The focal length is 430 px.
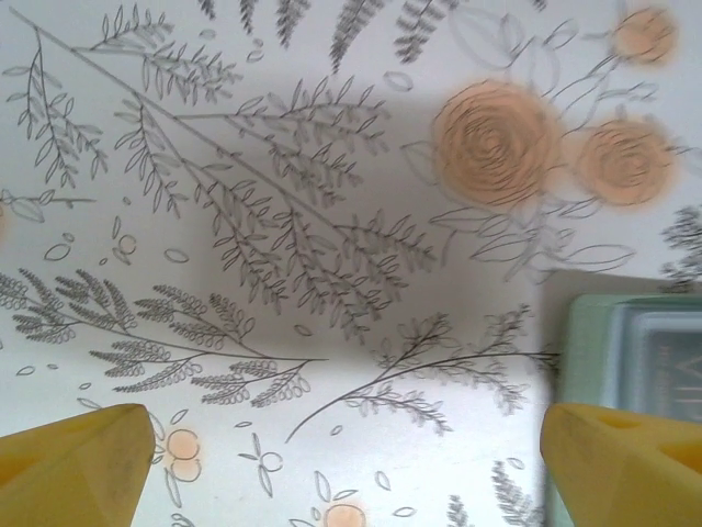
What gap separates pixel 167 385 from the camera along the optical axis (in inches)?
5.46

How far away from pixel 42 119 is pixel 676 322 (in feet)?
0.700

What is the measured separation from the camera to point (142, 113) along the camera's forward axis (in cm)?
13.7

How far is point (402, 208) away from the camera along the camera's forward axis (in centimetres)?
13.5

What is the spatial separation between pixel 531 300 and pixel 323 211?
0.072 m

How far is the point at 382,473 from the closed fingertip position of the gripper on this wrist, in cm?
5.5

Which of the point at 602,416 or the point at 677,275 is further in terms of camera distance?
the point at 677,275

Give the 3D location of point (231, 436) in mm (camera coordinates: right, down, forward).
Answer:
(-40, 56, 138)

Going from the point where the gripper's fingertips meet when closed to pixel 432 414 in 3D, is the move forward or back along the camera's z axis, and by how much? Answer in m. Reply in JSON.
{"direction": "forward", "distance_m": 0.043}

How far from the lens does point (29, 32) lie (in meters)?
0.138

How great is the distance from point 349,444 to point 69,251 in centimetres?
11.1

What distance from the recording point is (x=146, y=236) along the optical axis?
0.452 feet

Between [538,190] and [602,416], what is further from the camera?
[538,190]

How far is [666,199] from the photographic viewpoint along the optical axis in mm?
133

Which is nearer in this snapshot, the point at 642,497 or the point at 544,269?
the point at 642,497

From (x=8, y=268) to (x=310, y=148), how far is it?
0.107 meters

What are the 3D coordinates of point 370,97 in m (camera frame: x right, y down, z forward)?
(0.005, -0.053, 0.135)

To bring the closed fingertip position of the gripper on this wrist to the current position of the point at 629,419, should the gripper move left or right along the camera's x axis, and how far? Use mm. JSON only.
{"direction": "right", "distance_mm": 51}

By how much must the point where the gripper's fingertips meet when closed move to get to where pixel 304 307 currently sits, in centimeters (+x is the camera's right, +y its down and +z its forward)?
(-1.8, -2.0, 4.3)

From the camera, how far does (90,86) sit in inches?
5.42

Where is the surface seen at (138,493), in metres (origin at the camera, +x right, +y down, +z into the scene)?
(-0.044, 0.046, 0.085)

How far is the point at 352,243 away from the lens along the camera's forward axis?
13.6cm

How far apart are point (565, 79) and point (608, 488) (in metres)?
0.115

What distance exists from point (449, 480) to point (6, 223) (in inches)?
6.58

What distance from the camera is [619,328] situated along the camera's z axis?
0.439 ft
